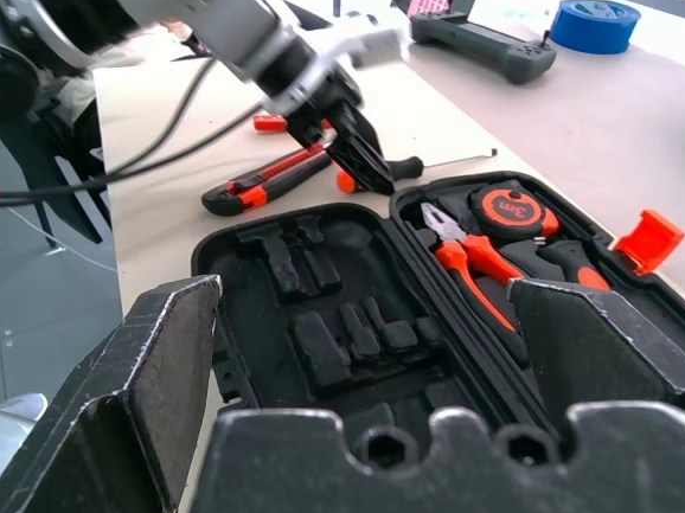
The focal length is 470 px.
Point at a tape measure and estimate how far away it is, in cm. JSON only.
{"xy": [589, 25], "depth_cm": 64.6}
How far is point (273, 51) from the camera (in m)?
0.30
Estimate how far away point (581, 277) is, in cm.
30.6
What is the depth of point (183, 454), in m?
0.07
